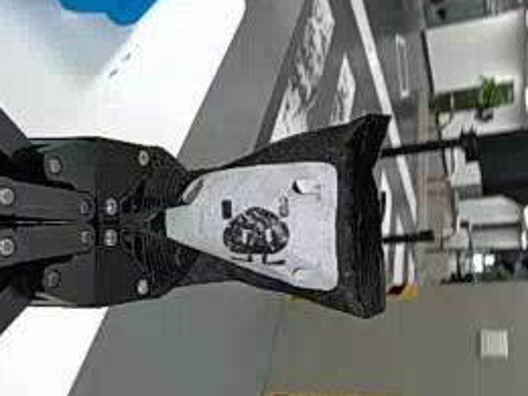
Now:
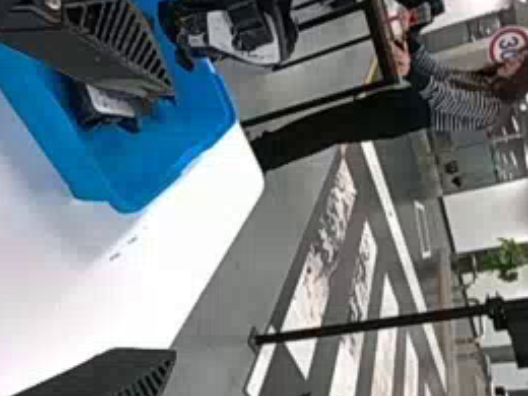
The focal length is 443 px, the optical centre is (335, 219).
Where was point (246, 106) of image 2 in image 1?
out of view
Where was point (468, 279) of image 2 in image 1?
[444, 119]
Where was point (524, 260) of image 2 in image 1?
[502, 101]
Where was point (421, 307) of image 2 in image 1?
[396, 145]
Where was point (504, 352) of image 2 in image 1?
[472, 190]
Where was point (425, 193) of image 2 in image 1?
[407, 26]
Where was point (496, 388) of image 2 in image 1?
[461, 221]
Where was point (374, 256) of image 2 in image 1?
[352, 94]
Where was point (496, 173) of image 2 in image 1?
[484, 4]
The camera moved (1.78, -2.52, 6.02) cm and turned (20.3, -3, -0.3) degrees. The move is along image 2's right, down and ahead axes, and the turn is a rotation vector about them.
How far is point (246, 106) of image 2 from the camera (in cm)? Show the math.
Same point in image 1: out of view, so can't triangulate
Depth by eye ≈ 266.0 cm
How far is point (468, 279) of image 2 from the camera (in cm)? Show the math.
Same point in image 1: (444, 119)
Lens distortion: small
With the camera's turn undone = (444, 119) rotated by (-20.3, 3, 0.3) degrees = (467, 278)
Disparity in x = 467 - 468 = -1 px, too small to triangulate
Depth by eye ≈ 811.5 cm
